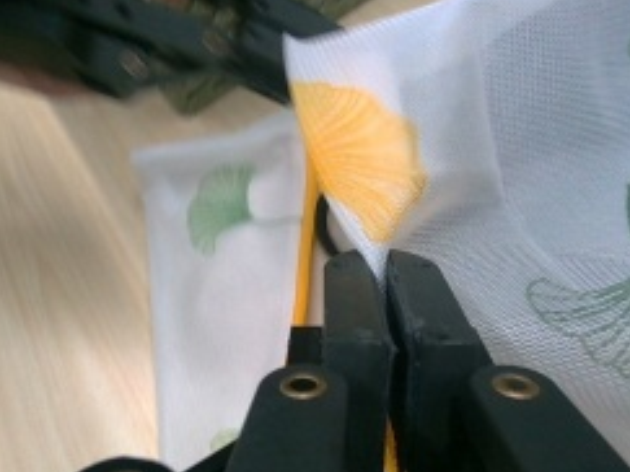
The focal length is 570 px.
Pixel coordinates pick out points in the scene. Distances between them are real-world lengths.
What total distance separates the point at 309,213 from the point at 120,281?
97 millimetres

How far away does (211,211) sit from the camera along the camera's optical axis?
279 millimetres

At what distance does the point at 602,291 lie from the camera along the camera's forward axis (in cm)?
20.1

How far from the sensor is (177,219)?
11.09 inches

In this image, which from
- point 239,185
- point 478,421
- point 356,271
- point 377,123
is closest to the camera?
point 478,421

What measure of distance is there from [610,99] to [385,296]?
17.1 cm

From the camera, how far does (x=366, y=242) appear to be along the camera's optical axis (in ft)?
0.373

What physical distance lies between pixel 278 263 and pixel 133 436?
96 mm

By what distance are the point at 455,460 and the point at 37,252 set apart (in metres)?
0.267

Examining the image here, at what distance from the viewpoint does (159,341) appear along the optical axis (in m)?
0.251

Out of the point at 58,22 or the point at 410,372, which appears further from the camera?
the point at 58,22

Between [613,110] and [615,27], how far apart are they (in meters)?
0.031

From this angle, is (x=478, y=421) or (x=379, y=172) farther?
(x=379, y=172)

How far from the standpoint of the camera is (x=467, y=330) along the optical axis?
0.079 metres

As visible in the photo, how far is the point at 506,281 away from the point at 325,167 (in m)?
0.107

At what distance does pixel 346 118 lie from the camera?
0.440 ft

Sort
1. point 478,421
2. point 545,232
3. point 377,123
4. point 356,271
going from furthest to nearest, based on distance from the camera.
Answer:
point 545,232, point 377,123, point 356,271, point 478,421

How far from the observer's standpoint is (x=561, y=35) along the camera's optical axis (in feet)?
0.651

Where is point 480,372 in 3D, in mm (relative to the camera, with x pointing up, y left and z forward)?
(-18, -22, 73)

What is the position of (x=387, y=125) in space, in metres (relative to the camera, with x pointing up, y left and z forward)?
(0.025, -0.017, 0.132)

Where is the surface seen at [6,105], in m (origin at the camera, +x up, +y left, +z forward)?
(0.079, 0.187, 0.348)

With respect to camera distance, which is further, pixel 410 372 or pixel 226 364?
pixel 226 364

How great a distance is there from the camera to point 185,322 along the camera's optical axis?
25.2cm
